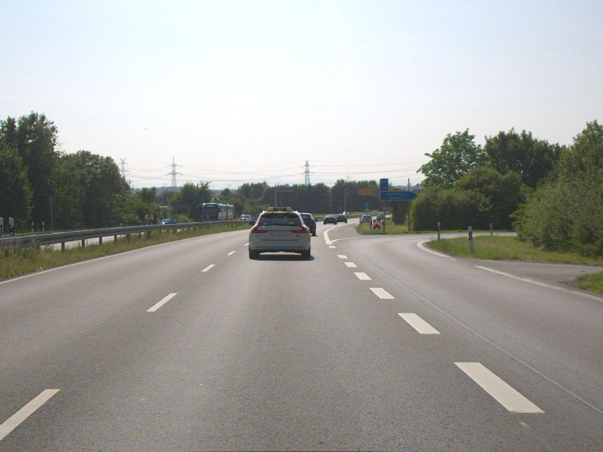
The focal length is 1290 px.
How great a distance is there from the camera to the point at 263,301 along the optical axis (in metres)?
21.1

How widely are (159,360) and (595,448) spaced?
18.0 feet

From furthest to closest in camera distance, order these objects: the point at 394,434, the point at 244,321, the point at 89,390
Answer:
1. the point at 244,321
2. the point at 89,390
3. the point at 394,434

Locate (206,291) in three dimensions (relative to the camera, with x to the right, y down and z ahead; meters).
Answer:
(-1.73, 1.17, 23.39)

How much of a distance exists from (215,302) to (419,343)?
6.39 m

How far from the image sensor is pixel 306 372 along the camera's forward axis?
39.2ft

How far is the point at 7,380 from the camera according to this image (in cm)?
1119

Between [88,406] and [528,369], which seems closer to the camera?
[88,406]

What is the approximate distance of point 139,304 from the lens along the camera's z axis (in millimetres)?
20078

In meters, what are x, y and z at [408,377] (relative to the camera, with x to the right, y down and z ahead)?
(0.97, 1.37, 11.74)

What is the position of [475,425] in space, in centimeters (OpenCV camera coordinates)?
(121, 138, 901)

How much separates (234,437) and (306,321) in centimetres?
886

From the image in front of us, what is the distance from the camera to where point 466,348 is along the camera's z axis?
14144 millimetres

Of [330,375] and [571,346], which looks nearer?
[330,375]

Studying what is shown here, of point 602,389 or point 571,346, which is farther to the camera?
point 571,346

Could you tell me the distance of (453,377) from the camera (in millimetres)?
11840

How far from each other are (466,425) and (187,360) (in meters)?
4.39

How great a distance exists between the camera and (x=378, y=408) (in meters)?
9.89

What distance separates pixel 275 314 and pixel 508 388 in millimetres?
7771

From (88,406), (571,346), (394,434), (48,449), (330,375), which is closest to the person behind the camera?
(48,449)

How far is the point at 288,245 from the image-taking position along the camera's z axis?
37242mm

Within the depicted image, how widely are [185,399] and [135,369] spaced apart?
6.15ft

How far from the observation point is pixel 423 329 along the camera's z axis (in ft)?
53.5
